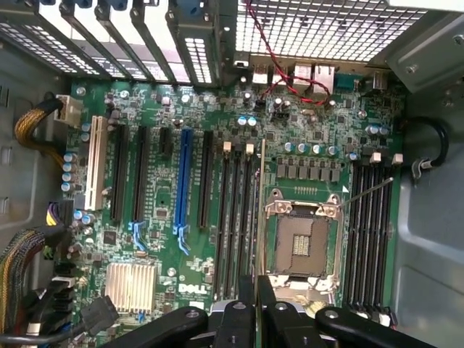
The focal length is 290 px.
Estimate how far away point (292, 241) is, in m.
0.272
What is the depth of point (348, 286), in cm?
27.1
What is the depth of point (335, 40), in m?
0.207
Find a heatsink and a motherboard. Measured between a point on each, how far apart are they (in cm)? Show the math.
Heatsink: at (131, 283), depth ≈ 26.5 cm
Motherboard: at (200, 188), depth ≈ 26.7 cm
Offset in the image plane ≈ 10.9 cm
Depth offset = 26.7 - 26.5 = 0.2 cm
Straight-line distance = √(offset in the image plane² + depth offset²) = √(10.9² + 0.2²) = 10.9 cm
